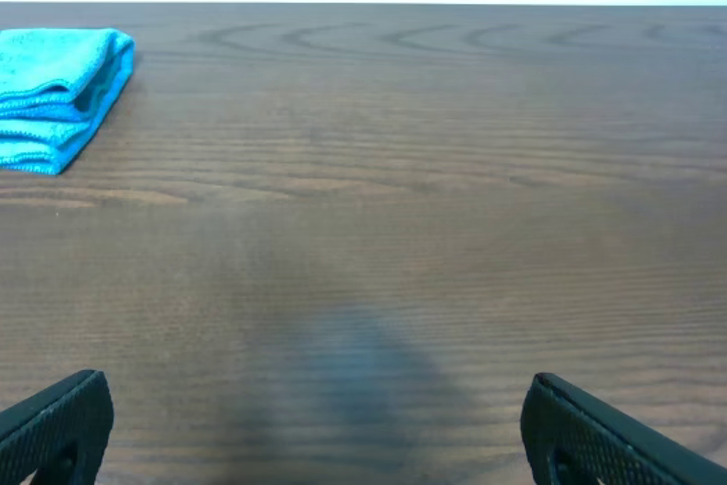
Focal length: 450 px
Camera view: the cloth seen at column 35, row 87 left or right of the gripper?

left

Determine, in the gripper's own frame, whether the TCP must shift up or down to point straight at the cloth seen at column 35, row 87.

Up

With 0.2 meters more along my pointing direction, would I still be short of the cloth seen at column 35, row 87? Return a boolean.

True

